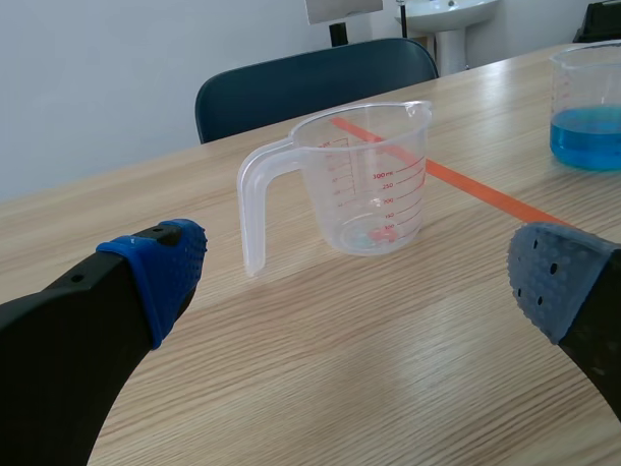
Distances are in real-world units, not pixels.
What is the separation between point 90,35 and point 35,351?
108.7 cm

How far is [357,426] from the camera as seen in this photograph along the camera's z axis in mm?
177

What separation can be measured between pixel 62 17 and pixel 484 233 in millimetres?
1017

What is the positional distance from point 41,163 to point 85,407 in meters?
1.09

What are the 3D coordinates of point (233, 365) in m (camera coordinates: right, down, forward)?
(-0.043, 0.075, 0.223)

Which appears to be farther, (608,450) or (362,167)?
(362,167)

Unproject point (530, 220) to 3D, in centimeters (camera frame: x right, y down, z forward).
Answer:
(16.2, -0.9, 28.9)

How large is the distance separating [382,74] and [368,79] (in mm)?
29

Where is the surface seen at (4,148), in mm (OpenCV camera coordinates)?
(-689, -191, 914)

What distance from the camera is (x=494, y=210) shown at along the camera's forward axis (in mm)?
312

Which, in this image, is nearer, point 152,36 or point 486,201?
point 486,201

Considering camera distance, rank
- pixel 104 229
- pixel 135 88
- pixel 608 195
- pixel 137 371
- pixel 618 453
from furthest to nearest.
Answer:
pixel 135 88 > pixel 104 229 > pixel 608 195 > pixel 137 371 > pixel 618 453

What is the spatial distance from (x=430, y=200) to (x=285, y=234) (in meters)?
0.13

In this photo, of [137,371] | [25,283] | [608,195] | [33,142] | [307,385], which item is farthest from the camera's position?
[33,142]

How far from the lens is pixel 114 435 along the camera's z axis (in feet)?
0.64

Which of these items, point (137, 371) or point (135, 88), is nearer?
point (137, 371)

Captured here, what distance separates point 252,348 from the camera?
9.12 inches

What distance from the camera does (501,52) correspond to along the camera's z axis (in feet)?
5.58

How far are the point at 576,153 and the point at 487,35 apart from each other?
159.3cm

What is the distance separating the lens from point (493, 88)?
1.995 ft

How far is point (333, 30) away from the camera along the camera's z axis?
1.31 metres

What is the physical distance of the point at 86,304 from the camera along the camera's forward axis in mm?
74

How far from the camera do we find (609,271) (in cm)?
7.5
